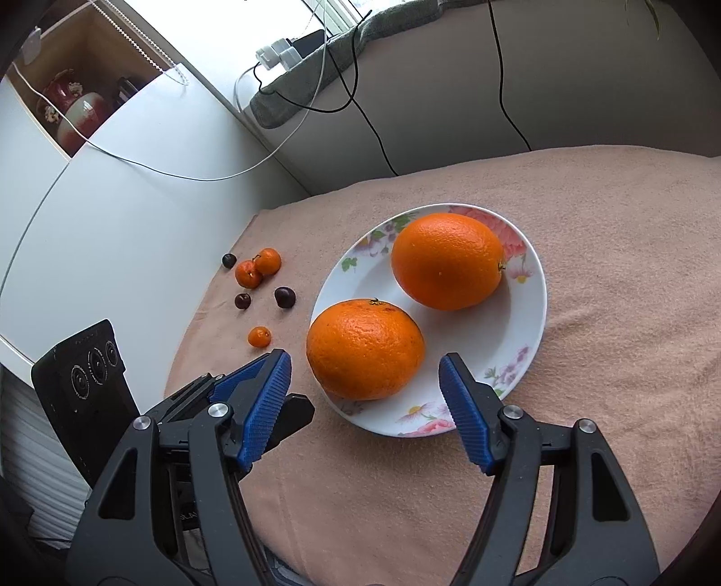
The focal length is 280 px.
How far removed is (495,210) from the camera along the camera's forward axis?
0.223m

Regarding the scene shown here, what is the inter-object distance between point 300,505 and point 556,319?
23.4 cm

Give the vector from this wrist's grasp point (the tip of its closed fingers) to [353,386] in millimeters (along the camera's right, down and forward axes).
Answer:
(-6, 19, 16)

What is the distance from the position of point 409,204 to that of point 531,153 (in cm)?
14.9

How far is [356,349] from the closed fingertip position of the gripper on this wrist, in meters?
0.016

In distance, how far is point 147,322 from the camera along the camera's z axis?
369 mm

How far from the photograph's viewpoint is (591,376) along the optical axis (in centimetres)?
11.6

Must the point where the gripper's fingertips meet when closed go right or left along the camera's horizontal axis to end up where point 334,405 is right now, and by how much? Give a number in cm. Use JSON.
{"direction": "left", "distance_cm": 2.0}

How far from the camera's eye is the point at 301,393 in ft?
0.757

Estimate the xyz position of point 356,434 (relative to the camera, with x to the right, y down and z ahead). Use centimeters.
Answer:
(-0.4, 10.9, 18.2)

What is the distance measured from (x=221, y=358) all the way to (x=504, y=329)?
343 millimetres

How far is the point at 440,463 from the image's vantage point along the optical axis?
13.9 centimetres

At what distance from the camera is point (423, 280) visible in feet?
0.540

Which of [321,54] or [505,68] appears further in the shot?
[321,54]

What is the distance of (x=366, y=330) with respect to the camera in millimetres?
149

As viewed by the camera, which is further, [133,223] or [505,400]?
[133,223]

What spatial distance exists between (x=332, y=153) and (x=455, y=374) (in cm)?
51.3

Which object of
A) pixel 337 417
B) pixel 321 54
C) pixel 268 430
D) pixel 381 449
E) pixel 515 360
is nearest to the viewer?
pixel 268 430

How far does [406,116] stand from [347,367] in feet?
1.291

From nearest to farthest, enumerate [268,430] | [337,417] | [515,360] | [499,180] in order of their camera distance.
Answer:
[268,430], [515,360], [337,417], [499,180]

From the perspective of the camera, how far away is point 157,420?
135 mm

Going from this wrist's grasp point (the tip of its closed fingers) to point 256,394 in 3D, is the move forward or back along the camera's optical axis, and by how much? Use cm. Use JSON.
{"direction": "back", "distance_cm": 4.6}

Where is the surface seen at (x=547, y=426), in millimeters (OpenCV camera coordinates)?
(60, 46, 67)

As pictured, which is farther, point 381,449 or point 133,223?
point 133,223

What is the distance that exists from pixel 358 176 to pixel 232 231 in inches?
11.01

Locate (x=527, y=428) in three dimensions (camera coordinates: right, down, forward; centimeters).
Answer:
(4.8, 4.2, 6.3)

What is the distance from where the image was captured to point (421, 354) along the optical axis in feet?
0.521
